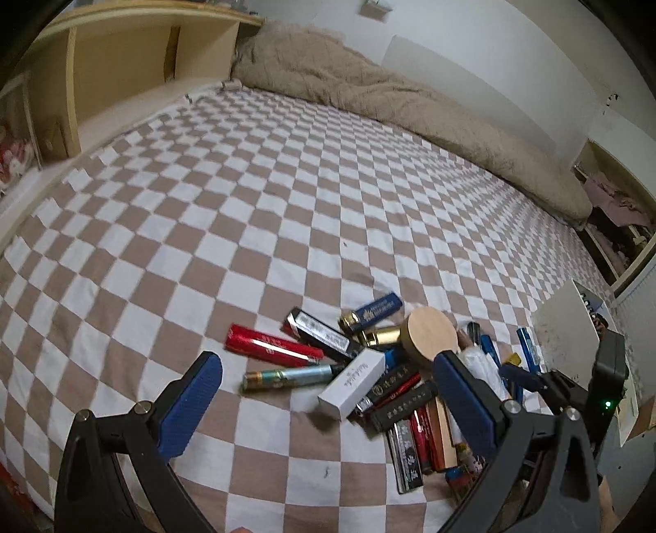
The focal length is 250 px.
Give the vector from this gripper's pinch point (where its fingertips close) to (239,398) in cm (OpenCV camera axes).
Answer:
(-6.4, 5.2, 3.5)

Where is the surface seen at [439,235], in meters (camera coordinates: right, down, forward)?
(0.200, -0.080, 0.404)

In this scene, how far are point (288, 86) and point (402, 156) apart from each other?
0.48 meters

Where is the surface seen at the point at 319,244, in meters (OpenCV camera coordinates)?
(-0.007, -0.045, 0.306)

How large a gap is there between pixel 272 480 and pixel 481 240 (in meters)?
0.53

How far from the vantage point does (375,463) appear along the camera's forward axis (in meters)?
0.16

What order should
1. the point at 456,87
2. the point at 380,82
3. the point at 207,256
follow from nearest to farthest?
the point at 207,256 → the point at 380,82 → the point at 456,87

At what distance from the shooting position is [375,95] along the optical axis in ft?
2.39

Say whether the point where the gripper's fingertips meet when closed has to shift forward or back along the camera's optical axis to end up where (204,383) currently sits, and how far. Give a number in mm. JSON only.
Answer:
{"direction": "back", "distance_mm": 41}

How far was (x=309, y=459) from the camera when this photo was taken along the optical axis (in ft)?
0.49

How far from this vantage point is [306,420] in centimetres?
17.1

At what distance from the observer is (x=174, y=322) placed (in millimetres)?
182

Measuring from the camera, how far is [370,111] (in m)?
0.76

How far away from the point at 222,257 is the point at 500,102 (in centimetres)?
145.6

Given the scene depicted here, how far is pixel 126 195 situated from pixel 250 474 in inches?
13.32

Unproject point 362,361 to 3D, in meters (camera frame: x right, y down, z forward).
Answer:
(0.029, 0.063, 0.192)

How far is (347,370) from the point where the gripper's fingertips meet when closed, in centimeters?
6.6

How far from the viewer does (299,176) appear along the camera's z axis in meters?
0.40

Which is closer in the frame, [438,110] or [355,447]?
[355,447]

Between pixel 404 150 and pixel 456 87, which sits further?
pixel 456 87

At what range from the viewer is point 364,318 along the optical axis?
0.805 ft

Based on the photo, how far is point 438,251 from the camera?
37.2 cm

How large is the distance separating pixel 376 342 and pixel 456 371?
0.15 m

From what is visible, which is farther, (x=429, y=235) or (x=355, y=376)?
(x=429, y=235)

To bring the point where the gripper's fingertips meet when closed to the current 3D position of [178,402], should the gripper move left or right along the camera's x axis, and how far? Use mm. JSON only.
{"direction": "left", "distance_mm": 50}

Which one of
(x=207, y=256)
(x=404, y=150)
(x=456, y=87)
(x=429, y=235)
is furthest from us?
(x=456, y=87)

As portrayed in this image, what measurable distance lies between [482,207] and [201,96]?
32.95 inches
